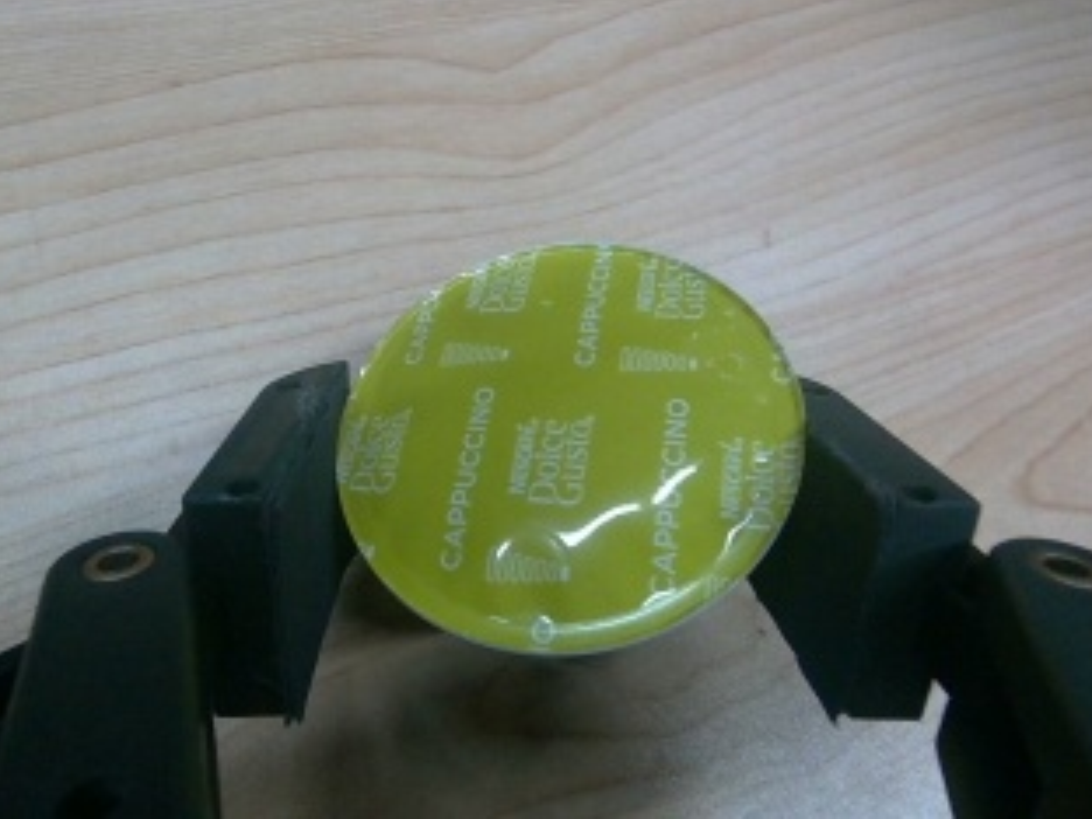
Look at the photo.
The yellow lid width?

2.1 in

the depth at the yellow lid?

3.3 in

